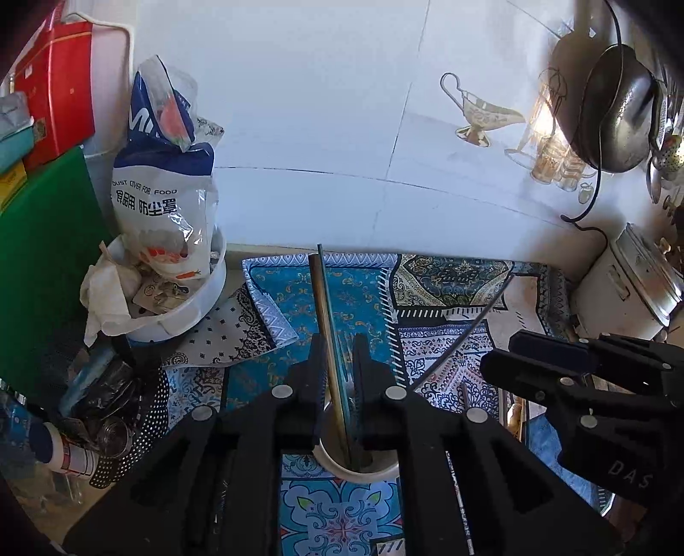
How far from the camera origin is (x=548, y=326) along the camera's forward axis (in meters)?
0.421

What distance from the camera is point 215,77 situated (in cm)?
20.4

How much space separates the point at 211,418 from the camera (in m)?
0.063

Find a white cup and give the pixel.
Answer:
(354,468)

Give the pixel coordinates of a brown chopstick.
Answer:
(326, 342)

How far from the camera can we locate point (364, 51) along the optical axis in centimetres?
20.0

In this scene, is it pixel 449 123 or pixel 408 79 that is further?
pixel 449 123

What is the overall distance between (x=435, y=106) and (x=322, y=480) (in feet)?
1.432

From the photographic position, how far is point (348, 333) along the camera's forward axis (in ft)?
1.171

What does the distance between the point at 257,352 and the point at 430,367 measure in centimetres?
22.9

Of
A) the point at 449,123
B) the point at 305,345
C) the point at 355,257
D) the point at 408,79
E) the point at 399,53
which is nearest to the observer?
the point at 399,53

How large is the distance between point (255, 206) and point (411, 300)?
0.917 ft

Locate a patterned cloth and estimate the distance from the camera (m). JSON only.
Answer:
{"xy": [449, 278], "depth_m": 0.436}

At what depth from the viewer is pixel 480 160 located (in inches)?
11.53

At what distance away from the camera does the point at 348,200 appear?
34.0 cm

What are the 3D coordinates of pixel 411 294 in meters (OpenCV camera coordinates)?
(0.115, 0.032, 0.426)

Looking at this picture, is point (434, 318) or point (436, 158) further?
point (434, 318)

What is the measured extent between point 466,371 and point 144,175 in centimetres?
45.9

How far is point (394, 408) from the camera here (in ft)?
0.235

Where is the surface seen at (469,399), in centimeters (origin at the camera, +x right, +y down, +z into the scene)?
(17.6, 17.3, 30.6)
